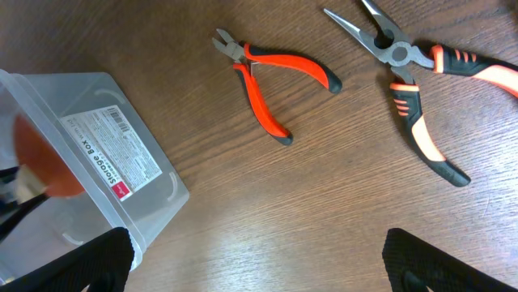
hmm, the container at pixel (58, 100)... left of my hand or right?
left
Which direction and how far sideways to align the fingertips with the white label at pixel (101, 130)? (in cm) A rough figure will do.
left by 14 cm
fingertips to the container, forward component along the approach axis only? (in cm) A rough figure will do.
approximately 13 cm
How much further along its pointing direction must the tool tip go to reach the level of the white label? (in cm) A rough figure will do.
approximately 14 cm
